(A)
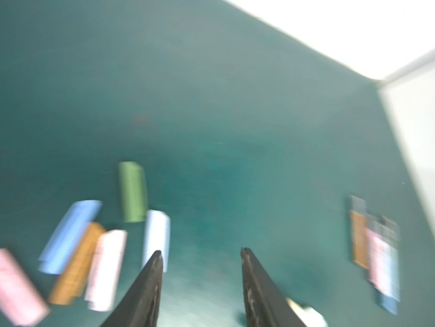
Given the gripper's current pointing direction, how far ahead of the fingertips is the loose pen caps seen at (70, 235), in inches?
Close to 2.1 in.
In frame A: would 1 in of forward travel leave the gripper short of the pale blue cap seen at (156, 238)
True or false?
True
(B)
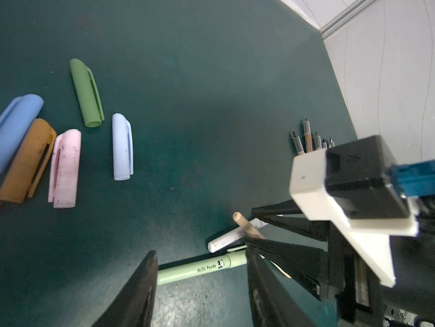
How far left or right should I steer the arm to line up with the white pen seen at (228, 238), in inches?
Something like 1.3 in right.
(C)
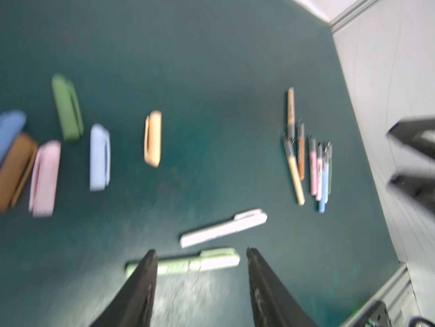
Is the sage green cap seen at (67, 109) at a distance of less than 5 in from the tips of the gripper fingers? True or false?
False
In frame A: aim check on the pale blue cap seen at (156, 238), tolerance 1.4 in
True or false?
False
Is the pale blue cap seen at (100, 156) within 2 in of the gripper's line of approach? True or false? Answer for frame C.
False
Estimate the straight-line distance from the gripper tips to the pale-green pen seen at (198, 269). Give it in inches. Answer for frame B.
The pale-green pen seen at (198, 269) is 3.8 in away.
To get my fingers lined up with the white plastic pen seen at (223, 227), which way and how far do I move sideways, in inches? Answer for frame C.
Estimate: 1.2 in right.
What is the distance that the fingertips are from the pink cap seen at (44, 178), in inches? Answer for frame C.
Looks like 6.0 in.
